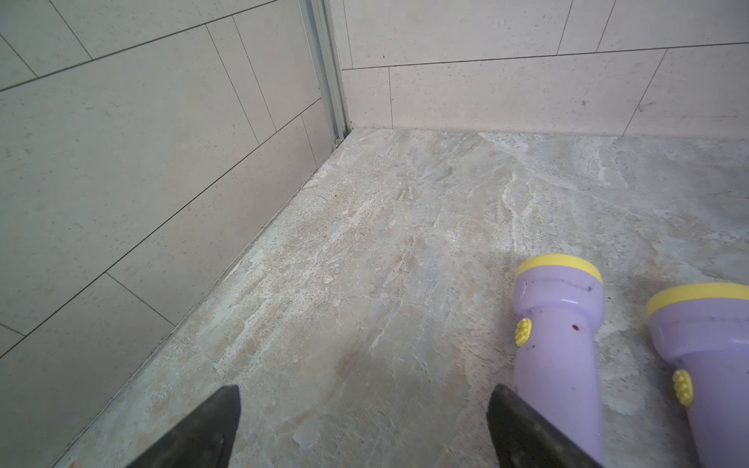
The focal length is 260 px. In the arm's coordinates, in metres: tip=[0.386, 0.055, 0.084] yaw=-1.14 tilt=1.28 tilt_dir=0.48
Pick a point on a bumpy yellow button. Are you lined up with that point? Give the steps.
Bumpy yellow button: at (524, 328)
Where the gripper would land if lowered vertically: (384, 446)
Error right in the picture ≈ 0.086 m
Error up in the picture ≈ 0.043 m
Picture right, in the arm's axes = (cos(yaw), sin(yaw)) = (cos(-1.14), sin(-1.14)) = (0.418, -0.909)
Picture up, in the arm's axes = (-sin(yaw), cos(yaw)) = (0.909, 0.418)
Move = error right × picture right + error up × picture up = 0.086 × (0.418, -0.909) + 0.043 × (0.909, 0.418) = (0.075, -0.060) m
New position = tip + move = (0.386, 0.055) + (0.075, -0.060) = (0.461, -0.005) m
Distance to move = √(0.075² + (-0.060)²) = 0.096 m
Lined up (within 0.02 m)? 0.096 ≥ 0.02, so no
